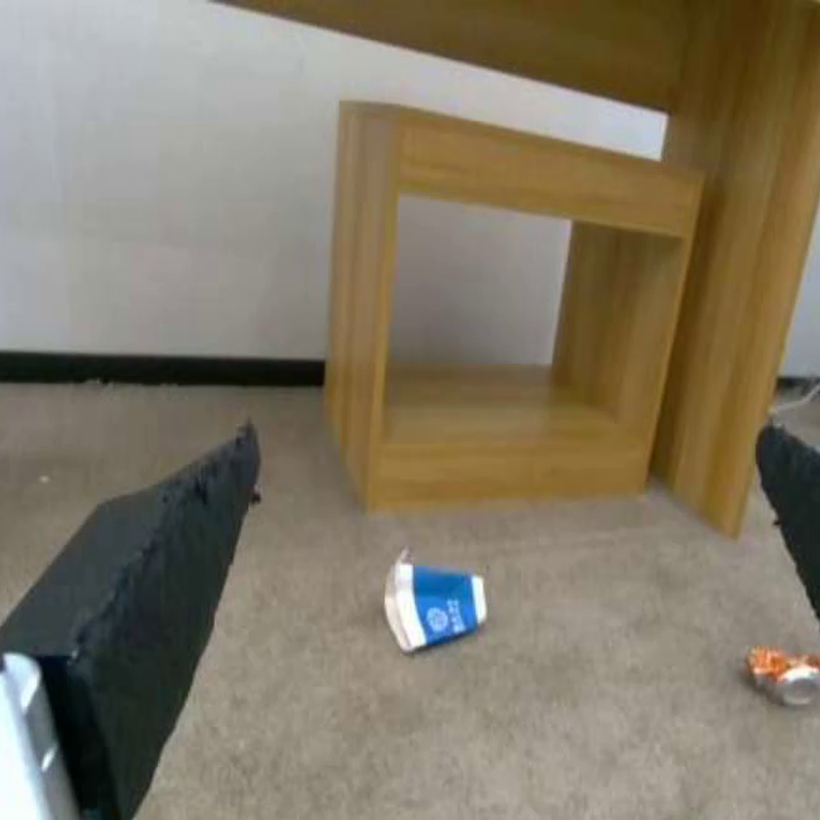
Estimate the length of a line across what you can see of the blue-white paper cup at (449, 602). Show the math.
Physical size ≈ 13.0 cm
Edges: (384, 602), (486, 602)
Size in the image = 486 - 384 = 102 px
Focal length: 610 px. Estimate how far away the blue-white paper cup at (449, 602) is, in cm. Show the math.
Distance = focal length × physical size / size in the image = 610 × 13.0 / 102 = 77.7 cm
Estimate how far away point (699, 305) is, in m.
1.158
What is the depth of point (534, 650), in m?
0.789
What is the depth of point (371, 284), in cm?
94.1
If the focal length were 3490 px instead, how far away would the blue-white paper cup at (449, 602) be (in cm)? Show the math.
Distance = focal length × physical size / size in the image = 3490 × 13.0 / 102 = 444.8 cm
